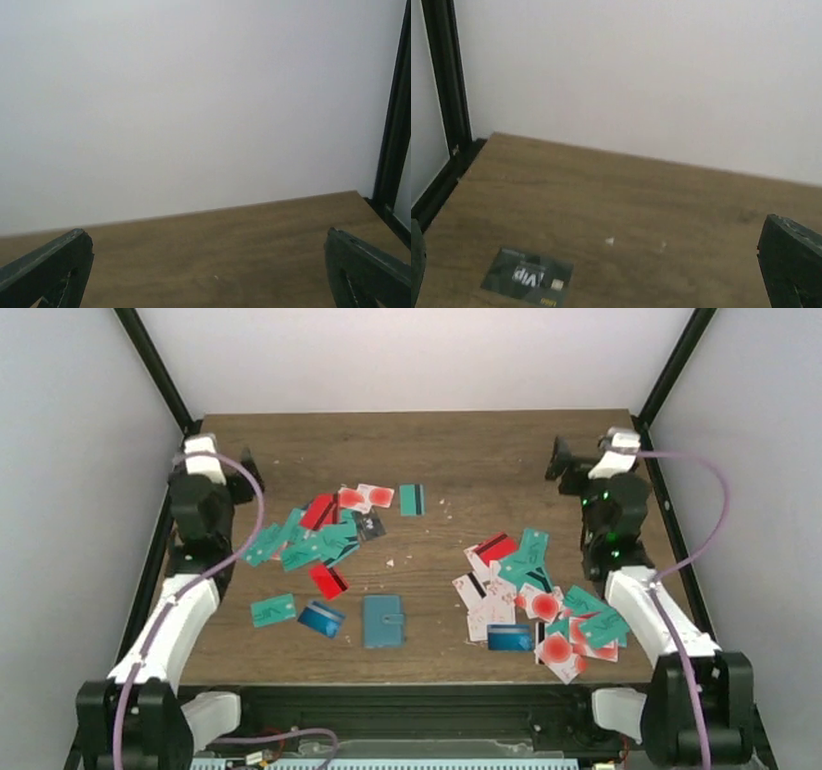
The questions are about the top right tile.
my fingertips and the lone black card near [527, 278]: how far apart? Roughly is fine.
32 centimeters
